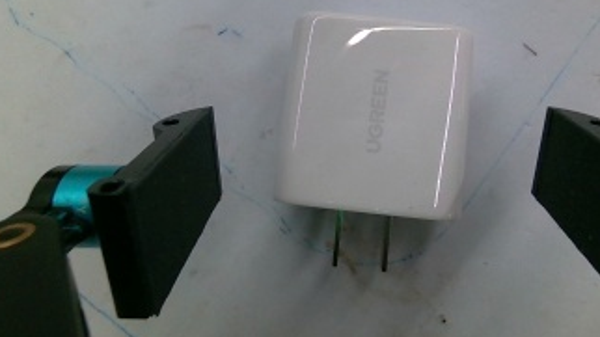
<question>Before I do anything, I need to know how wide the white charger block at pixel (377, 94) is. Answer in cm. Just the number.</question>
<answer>4.4</answer>
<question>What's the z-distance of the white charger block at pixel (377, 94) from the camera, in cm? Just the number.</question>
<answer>9.8</answer>
